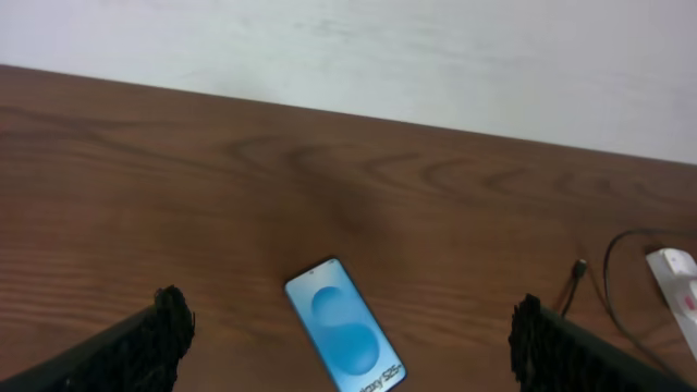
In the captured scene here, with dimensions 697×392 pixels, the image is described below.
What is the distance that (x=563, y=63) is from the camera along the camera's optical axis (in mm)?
507

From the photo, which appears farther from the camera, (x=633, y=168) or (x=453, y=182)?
(x=633, y=168)

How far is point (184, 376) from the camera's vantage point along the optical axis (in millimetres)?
352

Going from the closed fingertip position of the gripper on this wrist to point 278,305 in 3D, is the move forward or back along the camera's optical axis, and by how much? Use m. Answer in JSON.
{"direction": "forward", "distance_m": 0.311}

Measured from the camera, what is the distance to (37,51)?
0.492 meters

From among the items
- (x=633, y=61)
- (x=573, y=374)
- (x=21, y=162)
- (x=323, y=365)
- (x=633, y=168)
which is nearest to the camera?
(x=573, y=374)

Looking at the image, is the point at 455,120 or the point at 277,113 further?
the point at 455,120

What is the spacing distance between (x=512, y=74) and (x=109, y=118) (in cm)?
58.5

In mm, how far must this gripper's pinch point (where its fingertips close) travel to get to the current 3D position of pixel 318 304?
331

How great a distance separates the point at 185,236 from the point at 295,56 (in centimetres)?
28.5

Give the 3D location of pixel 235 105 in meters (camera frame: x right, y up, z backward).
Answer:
(-0.180, 0.143, -0.551)

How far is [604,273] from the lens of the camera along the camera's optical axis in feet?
1.716

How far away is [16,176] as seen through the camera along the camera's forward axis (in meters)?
0.422

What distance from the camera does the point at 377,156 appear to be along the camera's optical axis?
0.553 meters

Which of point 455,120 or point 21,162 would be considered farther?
point 455,120

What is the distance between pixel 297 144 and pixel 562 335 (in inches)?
19.17

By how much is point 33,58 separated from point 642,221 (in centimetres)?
98.3

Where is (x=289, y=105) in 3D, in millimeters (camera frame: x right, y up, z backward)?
(-101, 148, -574)

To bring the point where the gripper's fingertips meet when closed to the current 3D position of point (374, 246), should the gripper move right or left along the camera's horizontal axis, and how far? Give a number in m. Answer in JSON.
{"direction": "right", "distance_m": 0.031}

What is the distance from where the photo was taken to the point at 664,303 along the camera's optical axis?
0.516 m

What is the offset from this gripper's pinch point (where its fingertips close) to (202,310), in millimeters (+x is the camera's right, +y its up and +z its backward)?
(-163, -92, -291)

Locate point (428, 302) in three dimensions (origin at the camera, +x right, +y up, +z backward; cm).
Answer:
(9.7, -13.3, -44.5)

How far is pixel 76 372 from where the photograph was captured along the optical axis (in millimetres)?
62

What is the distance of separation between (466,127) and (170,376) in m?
0.606

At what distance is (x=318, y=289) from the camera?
42.0 centimetres

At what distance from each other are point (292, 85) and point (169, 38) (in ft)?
0.577

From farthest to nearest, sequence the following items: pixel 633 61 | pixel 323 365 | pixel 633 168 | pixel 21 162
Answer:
pixel 633 168 → pixel 633 61 → pixel 21 162 → pixel 323 365
